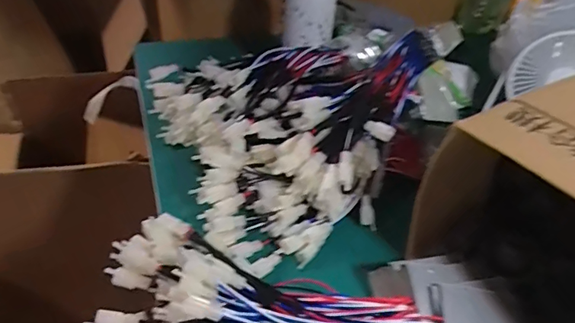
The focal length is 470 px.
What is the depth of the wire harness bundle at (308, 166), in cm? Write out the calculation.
Opposite edges: (148, 73), (421, 73)
Real size ≈ 29.2 cm
Size in the image = 421 - 148 = 273 px
Depth = focal length * real size / size in the image = 470 * 29.2 / 273 = 50.3 cm
